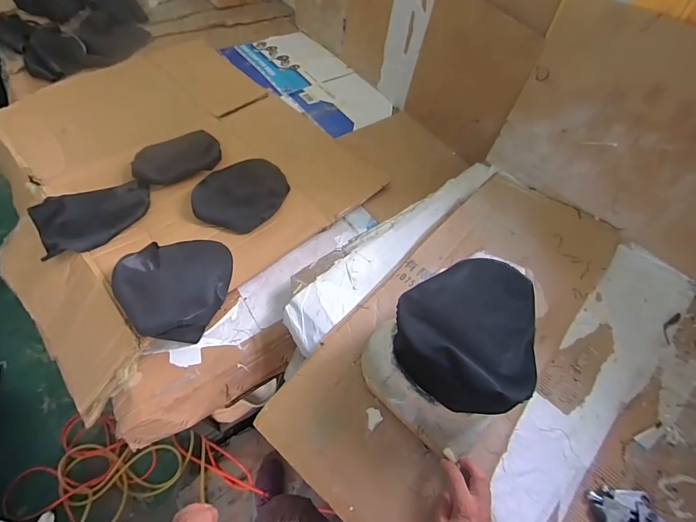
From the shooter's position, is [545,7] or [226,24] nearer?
[545,7]

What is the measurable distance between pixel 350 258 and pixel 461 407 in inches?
16.47

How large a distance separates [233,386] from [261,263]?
11.98 inches

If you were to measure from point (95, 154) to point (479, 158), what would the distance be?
116.7cm

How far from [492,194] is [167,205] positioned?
0.88 m

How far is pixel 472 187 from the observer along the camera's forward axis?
0.99 m

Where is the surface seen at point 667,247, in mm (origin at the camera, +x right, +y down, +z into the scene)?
(897, -38, 1024)

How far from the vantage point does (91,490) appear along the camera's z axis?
122.6 centimetres

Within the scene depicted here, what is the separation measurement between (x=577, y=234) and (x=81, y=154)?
139.2 centimetres

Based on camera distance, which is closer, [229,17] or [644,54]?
[644,54]

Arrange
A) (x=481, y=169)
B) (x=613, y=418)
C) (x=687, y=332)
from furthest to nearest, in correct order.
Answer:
(x=481, y=169), (x=687, y=332), (x=613, y=418)

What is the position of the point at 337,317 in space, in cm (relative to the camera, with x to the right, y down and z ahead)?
(-2.2, 12.0, 78.1)

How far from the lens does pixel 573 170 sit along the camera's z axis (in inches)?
36.25

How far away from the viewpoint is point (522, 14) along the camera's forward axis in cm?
89.4

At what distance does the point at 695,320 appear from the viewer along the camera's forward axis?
801mm

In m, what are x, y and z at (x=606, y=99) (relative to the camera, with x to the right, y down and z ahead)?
(0.569, -0.355, 0.803)

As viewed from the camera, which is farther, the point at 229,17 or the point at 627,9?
the point at 229,17

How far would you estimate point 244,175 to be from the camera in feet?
3.54

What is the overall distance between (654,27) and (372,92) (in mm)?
862

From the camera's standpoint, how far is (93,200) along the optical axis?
950mm

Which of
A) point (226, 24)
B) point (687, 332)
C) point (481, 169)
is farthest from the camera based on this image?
point (226, 24)

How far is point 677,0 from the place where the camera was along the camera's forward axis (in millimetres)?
667

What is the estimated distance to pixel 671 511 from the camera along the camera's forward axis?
59.2 centimetres
